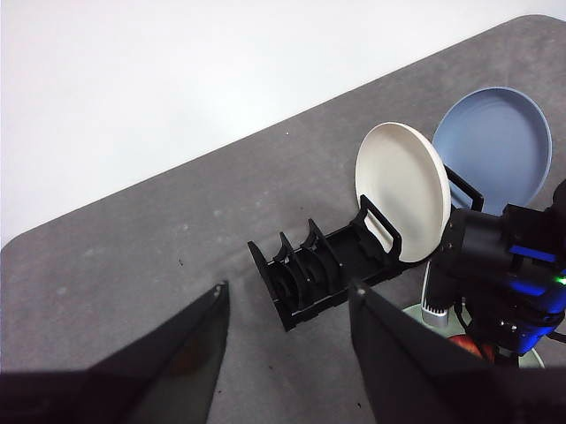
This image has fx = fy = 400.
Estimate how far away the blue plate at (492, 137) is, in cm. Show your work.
Actual size ≈ 18.2 cm
Edges: (461, 99), (538, 191)
Size in the image = sqrt((538 - 461)^2 + (191 - 99)^2) = 120 px
Depth = focal length * actual size / size in the image = 400 * 18.2 / 120 = 60.7 cm
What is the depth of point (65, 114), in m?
0.748
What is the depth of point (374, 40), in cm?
90.5
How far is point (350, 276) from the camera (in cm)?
60.9
